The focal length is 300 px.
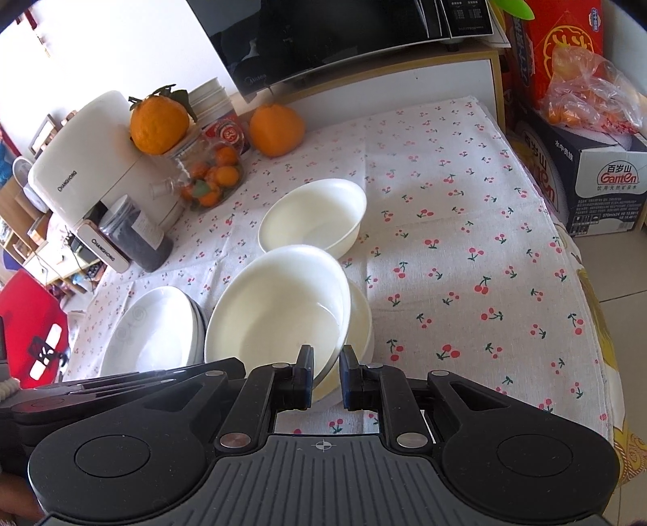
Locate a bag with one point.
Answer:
(586, 121)

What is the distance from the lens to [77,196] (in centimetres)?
36.3

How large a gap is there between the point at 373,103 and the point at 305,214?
306mm

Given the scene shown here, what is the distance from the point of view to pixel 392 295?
0.255 m

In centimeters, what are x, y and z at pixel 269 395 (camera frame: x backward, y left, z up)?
(-7.7, 1.5, -3.2)

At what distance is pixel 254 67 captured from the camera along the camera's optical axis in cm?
40.3

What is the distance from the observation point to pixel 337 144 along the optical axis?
452mm

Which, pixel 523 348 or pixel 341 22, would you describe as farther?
pixel 341 22

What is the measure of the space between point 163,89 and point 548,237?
541 millimetres

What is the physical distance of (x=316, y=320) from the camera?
0.182m

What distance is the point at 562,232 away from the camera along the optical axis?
221 mm

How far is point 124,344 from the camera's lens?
0.307 metres

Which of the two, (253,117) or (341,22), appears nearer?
(341,22)

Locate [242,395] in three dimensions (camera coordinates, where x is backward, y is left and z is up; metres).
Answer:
(-0.076, 0.022, -0.032)

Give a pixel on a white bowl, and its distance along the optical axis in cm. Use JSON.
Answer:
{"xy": [279, 311], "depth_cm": 19.6}

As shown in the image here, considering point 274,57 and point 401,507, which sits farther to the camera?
point 274,57

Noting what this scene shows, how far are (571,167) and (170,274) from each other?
728 millimetres

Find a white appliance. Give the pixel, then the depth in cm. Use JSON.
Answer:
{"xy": [89, 161], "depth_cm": 34.6}

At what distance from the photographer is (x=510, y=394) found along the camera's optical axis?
16.7cm

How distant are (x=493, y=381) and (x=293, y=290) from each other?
0.153m
